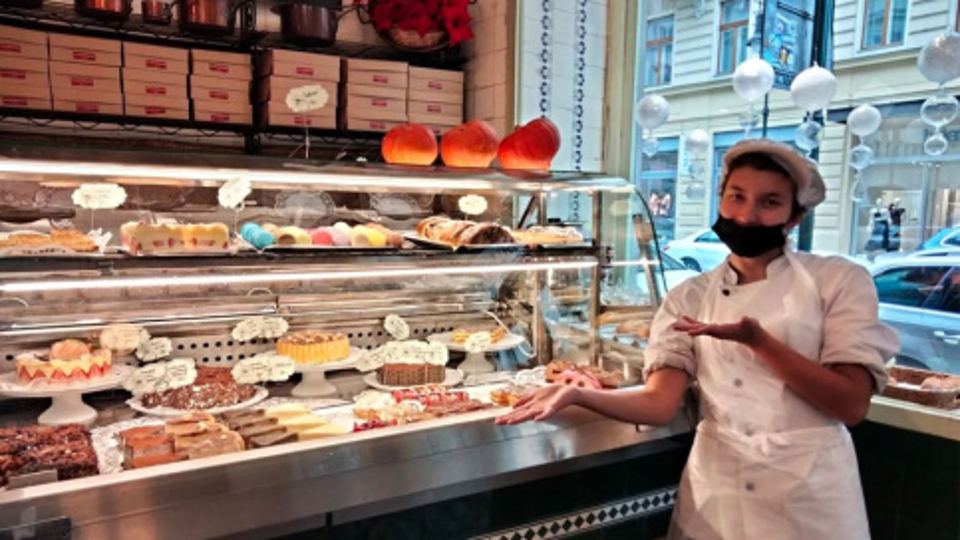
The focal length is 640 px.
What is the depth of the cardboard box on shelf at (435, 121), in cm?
469.9
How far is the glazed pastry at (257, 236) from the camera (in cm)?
248.8
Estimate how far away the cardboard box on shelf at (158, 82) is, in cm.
384.0
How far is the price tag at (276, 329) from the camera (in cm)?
277.5
